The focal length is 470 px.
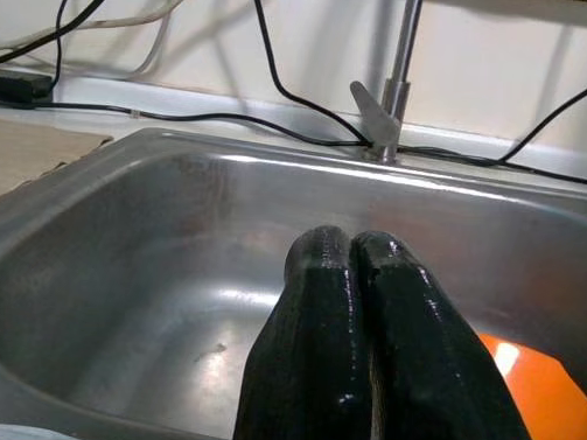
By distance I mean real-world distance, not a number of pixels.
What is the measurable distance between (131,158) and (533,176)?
0.467 m

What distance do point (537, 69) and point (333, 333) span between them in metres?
0.593

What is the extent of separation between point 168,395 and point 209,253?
15.3 cm

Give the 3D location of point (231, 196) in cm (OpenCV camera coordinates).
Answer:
(-6.6, -2.6, 49.9)

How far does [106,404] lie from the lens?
0.385 metres

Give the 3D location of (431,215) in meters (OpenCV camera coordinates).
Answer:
(0.151, -0.006, 0.503)

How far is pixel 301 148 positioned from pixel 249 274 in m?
0.160

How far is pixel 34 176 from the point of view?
0.352m

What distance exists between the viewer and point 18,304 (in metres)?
0.269

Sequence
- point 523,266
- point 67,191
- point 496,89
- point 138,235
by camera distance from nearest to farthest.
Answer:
point 67,191 → point 138,235 → point 523,266 → point 496,89

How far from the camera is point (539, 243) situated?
478 mm

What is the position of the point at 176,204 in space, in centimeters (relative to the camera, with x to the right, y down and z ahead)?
(-11.7, -1.6, 47.2)

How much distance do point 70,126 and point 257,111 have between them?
21.4 centimetres

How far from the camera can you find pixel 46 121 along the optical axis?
0.509 metres

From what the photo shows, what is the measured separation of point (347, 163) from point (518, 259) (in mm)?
213

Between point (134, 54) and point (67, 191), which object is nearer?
point (67, 191)

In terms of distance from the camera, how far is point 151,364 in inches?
17.44

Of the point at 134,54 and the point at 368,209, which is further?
the point at 134,54

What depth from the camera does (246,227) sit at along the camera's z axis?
51.4 cm

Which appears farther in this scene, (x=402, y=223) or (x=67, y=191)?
(x=402, y=223)

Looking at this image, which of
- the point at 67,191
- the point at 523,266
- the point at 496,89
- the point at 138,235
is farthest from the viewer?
the point at 496,89

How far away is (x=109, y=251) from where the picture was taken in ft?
1.290

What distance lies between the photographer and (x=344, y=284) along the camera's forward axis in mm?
72
